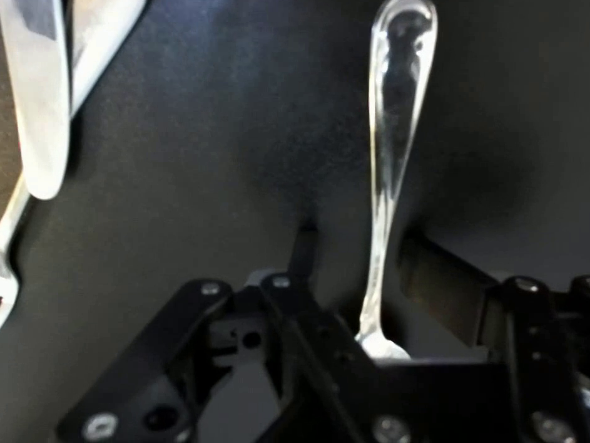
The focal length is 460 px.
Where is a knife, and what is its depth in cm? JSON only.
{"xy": [29, 9], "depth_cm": 13.4}
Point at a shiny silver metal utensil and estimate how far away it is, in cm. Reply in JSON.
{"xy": [405, 24], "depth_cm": 12.8}
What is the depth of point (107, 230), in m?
0.176
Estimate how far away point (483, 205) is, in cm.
15.5
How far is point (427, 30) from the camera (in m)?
0.129
